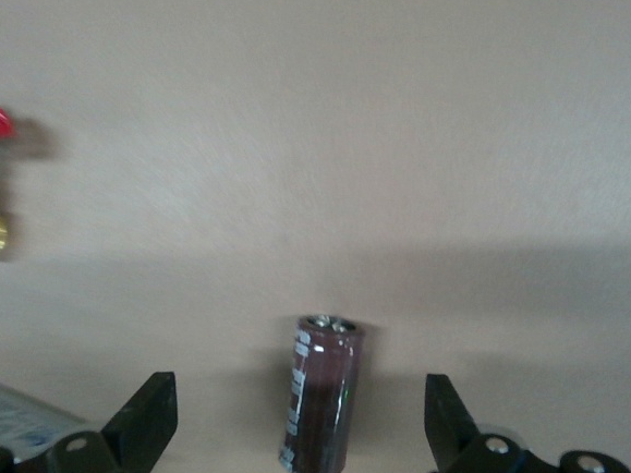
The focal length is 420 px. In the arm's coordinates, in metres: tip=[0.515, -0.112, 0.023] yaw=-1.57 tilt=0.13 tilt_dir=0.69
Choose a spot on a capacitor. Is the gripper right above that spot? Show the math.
Capacitor: at (324, 399)
Spot straight below the gripper: (303, 390)
Error right in the image ≈ 0.008 m
Error up in the image ≈ -0.004 m
Image right, in the arm's axes = (cos(yaw), sin(yaw)) = (cos(-1.57), sin(-1.57)) = (0.001, -1.000)
Image up, in the arm's axes = (-sin(yaw), cos(yaw)) = (1.000, 0.001)
Move = error right × image right + error up × image up = 0.008 × (0.001, -1.000) + (-0.004) × (1.000, 0.001) = (-0.004, -0.008) m
New position = tip + move = (0.515, -0.112) + (-0.004, -0.008) = (0.511, -0.120) m
Length of the move = √((-0.004)² + (-0.008)²) = 0.009 m
Lined up (within 0.02 m)? 0.009 < 0.02, so yes
